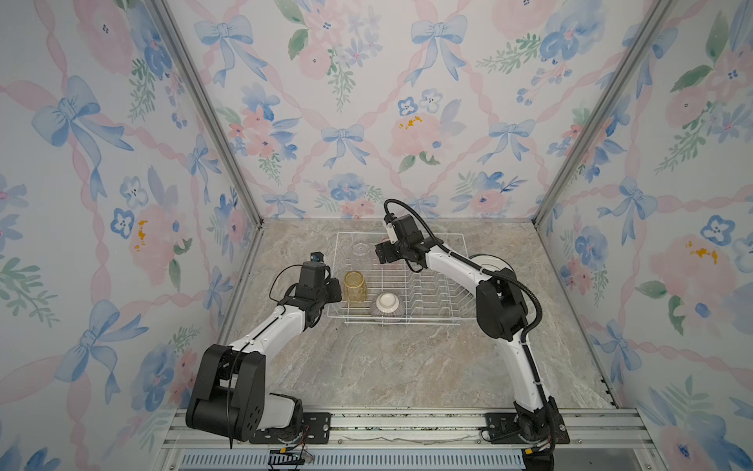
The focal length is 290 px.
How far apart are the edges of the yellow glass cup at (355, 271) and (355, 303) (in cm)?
10.2
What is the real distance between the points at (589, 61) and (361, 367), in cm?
107.3
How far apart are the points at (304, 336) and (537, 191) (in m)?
1.02
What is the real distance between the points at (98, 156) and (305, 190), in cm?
64.8
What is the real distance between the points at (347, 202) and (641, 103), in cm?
95.1
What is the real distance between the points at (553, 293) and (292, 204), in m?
1.04
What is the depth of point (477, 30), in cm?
76.6
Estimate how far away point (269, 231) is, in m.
1.20
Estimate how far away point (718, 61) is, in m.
0.60
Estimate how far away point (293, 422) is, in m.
0.67
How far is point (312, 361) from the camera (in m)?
0.87
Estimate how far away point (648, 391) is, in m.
0.75
